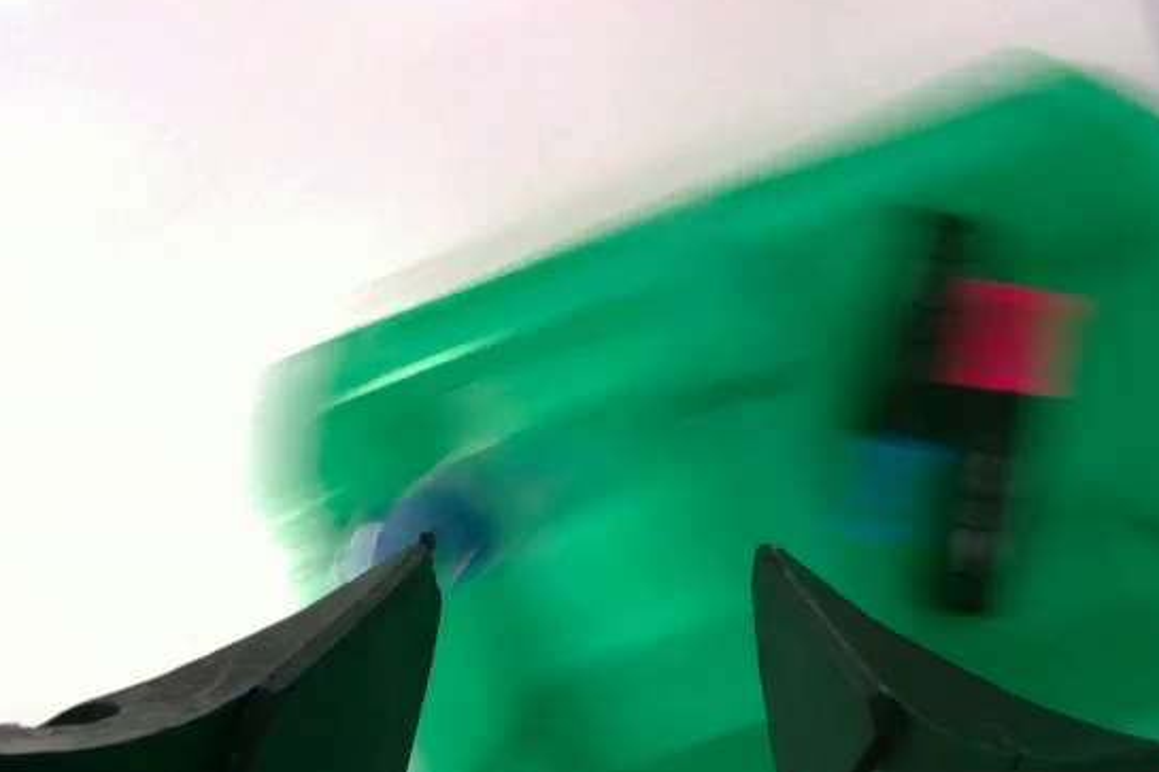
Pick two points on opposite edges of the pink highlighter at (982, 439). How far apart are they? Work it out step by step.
Physical span ≈ 10.2 cm
Opposite edges: (941, 600), (1023, 287)
Span in pixels = √((1023 - 941)² + (600 - 287)²) = 324 px
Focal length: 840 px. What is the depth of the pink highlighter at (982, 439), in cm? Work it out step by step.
Depth = focal length × physical span / span in pixels = 840 × 10.2 / 324 = 26.4 cm
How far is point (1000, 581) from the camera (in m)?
0.27
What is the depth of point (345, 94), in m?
0.28
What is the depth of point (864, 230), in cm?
26.1
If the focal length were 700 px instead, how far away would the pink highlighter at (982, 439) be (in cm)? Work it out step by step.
Depth = focal length × physical span / span in pixels = 700 × 10.2 / 324 = 22.0 cm
